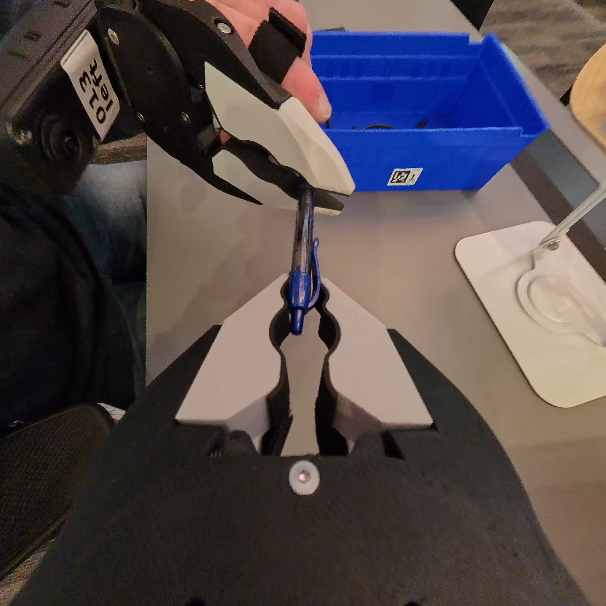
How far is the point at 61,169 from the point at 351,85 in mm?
456

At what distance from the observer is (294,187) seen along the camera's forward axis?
0.159m

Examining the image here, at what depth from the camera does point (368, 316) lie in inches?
3.96

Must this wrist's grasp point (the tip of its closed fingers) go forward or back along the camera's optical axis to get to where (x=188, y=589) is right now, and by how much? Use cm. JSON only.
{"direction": "back", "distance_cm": 11.5}

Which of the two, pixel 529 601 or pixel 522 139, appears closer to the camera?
pixel 529 601

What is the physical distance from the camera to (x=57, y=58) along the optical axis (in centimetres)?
11.2

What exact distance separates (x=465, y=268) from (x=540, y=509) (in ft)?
0.851

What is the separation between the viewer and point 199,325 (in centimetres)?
30.1

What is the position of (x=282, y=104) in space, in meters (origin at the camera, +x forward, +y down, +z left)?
(0.122, -0.096, 0.010)

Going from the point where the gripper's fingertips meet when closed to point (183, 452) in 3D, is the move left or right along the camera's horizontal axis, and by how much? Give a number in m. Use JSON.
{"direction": "left", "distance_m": 0.027}

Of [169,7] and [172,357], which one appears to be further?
[172,357]

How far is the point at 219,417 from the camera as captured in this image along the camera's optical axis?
6.4cm

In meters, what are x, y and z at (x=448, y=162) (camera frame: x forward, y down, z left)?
(0.337, -0.186, -0.192)

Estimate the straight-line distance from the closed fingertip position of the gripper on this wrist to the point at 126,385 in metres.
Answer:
0.276

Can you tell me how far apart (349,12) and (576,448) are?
930mm

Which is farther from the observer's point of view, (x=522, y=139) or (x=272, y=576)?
(x=522, y=139)

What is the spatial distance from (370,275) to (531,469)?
25.7 cm

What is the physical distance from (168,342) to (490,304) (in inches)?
15.40

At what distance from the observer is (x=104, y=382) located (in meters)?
0.281

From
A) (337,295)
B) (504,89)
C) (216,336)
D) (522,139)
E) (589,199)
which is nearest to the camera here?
(216,336)

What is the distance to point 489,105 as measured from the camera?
1.228ft

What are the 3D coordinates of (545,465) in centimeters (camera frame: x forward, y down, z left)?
(25.4, 16.2, -24.2)

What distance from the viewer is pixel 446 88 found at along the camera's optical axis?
426mm

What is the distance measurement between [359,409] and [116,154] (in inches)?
70.91

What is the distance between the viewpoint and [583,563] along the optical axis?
8.86 inches

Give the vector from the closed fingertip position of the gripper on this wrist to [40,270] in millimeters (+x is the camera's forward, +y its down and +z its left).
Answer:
(98, -18, 260)

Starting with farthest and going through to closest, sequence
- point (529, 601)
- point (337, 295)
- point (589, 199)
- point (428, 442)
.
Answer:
1. point (589, 199)
2. point (337, 295)
3. point (428, 442)
4. point (529, 601)
